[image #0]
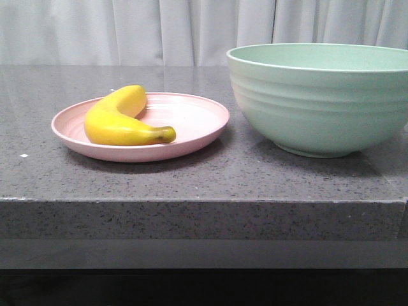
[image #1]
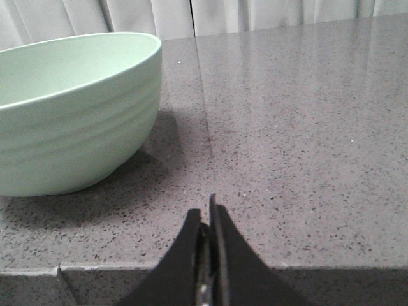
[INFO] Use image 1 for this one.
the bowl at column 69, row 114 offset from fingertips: left 8.0 cm, up 2.4 cm, forward 7.8 cm
